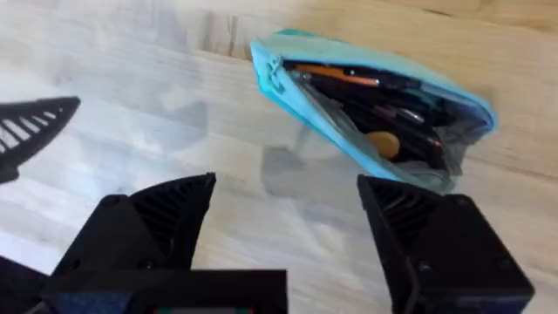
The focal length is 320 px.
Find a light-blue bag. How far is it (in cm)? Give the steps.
Location: (291, 44)
Endpoints: (259, 39), (462, 157)
Size in pixels = sqrt((462 - 259)^2 + (157 - 39)^2) = 235 px
Real size ≈ 22.1 cm
Distance from the camera = focal length * real size / size in pixels = 320 * 22.1 / 235 = 30.1 cm
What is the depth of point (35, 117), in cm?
19.6
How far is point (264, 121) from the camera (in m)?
0.374
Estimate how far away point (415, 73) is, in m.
0.247
